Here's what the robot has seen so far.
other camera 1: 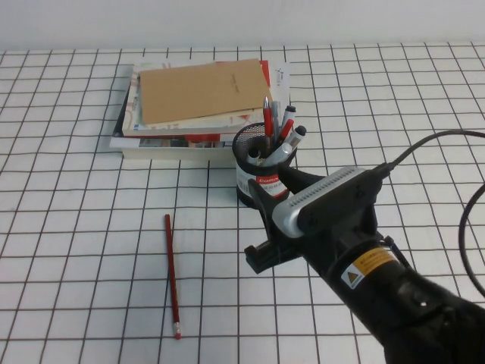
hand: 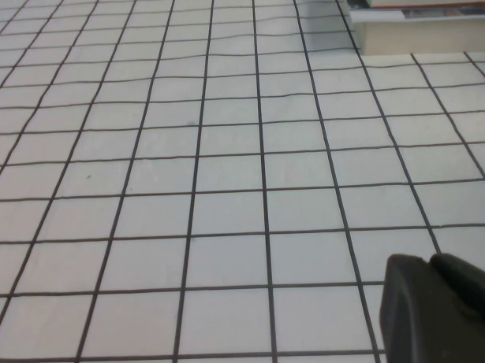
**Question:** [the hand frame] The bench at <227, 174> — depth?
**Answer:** 364 mm

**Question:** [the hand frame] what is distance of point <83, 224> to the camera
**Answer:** 340 mm

